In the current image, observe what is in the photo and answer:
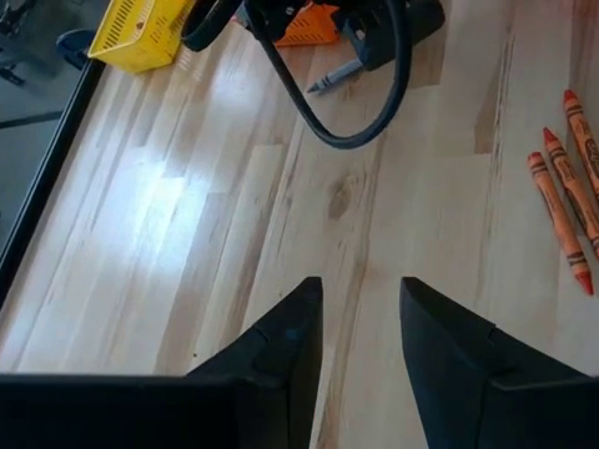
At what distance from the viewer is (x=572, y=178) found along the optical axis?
0.226 metres

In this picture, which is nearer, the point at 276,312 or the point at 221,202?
the point at 276,312

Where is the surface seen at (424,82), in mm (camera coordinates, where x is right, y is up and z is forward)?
(100, 113, 317)

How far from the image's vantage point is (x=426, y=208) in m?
0.278

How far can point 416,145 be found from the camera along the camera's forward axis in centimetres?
30.1

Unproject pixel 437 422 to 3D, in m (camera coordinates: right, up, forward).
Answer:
(0.027, -0.039, 0.077)

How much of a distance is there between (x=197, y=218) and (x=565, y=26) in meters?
0.344

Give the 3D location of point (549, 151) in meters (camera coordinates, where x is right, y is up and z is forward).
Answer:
(0.156, 0.046, 0.240)

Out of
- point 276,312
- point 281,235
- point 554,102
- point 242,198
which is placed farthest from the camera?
point 242,198

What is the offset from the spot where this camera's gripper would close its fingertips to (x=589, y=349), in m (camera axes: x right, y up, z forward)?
(0.134, -0.046, 0.091)

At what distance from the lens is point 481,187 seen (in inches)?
10.31

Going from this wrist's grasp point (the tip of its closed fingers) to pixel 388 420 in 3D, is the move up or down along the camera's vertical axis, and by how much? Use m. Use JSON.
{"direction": "down", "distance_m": 0.101}

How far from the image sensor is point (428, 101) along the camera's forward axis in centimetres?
30.9

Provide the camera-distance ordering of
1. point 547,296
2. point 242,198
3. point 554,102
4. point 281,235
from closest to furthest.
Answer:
point 547,296
point 554,102
point 281,235
point 242,198

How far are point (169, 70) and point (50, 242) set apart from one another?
0.273 meters

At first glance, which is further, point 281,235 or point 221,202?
point 221,202

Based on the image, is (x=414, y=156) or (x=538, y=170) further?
(x=414, y=156)

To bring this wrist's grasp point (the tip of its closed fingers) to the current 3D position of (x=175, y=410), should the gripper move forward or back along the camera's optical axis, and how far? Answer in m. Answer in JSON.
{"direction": "back", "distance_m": 0.073}

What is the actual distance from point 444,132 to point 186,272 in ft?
0.848

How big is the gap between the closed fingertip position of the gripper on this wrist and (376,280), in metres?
0.176

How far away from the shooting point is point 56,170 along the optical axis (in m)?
0.605

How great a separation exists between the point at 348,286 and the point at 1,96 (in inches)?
169.10

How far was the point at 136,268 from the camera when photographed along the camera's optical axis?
430 mm

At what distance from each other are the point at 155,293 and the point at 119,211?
0.453 ft

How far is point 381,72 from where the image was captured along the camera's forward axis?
0.345 m

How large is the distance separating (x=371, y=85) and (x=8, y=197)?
3.162 metres

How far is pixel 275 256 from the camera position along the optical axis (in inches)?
13.25
